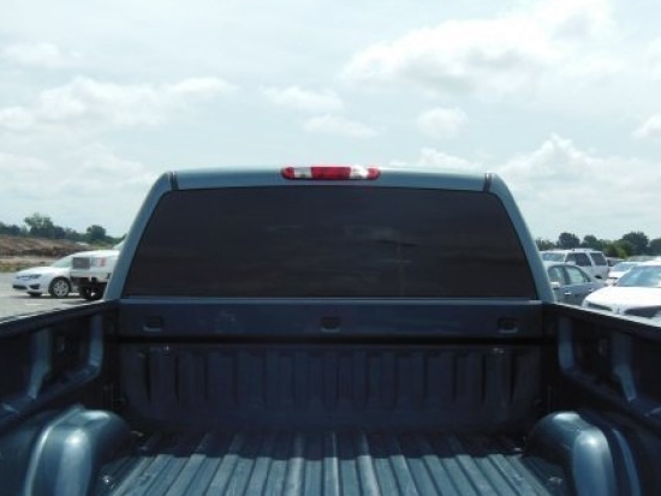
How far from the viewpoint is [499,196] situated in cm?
434

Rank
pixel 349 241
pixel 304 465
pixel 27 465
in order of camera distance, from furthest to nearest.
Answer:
pixel 349 241 → pixel 304 465 → pixel 27 465

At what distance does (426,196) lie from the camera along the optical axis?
14.2 feet

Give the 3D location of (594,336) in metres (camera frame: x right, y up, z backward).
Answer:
(1.12, -0.38, -3.75)

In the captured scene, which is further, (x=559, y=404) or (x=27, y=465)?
(x=559, y=404)

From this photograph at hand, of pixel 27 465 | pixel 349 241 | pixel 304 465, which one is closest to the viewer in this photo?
pixel 27 465

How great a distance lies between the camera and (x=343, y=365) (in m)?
4.26

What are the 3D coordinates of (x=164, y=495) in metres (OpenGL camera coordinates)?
(-0.63, -0.94, -3.31)

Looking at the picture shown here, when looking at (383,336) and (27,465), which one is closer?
(27,465)

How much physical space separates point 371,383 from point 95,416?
1.34 metres

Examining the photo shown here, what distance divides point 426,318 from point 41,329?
1783 mm

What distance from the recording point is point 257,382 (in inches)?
167

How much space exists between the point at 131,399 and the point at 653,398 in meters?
2.41

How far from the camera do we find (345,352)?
427 centimetres

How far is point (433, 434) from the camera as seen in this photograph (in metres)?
4.21

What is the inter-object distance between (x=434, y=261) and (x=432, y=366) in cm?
52

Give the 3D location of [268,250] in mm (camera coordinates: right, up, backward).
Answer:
(-304, -15, -4380)

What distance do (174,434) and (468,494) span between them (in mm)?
1523

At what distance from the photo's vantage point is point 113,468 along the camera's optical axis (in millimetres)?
3574

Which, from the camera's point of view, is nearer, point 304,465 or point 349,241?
point 304,465

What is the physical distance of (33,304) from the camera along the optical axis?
82.4ft

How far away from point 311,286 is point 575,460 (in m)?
1.60

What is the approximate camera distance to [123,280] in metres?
4.35
